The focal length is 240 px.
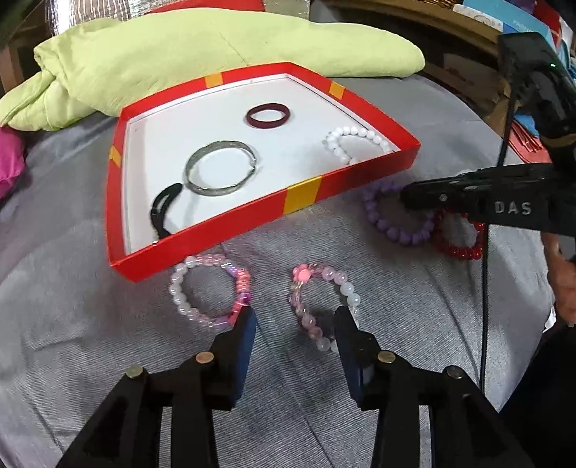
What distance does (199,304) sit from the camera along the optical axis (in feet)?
0.437

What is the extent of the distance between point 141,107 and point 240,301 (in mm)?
315

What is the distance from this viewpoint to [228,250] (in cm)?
15.4

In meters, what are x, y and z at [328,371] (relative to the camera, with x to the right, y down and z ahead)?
(0.022, 0.074, 0.112)

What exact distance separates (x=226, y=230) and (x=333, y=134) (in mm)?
141

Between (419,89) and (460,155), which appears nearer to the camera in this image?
(460,155)

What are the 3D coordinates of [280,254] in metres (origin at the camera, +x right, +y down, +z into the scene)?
(-0.005, 0.013, 0.153)

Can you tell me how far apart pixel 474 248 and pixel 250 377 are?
0.196m

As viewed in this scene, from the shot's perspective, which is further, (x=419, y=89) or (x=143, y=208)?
(x=419, y=89)

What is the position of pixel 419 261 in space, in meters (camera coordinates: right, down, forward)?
(0.094, 0.019, 0.151)

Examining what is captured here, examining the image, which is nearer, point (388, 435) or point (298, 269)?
point (388, 435)

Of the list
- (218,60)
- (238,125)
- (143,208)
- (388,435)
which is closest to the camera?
(388,435)

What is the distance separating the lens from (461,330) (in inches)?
4.80

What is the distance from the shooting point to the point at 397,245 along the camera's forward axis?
0.520 feet

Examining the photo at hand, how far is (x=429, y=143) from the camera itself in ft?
0.817

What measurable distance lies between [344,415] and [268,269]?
99 millimetres

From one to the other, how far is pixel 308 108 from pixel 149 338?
0.280m

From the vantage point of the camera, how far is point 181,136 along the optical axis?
0.228m

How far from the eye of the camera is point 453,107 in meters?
0.366

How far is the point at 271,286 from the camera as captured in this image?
141 mm

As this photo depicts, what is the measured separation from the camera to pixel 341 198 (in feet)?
0.595

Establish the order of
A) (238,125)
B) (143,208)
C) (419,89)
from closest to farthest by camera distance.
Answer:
(143,208) < (238,125) < (419,89)

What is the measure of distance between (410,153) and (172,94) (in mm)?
315
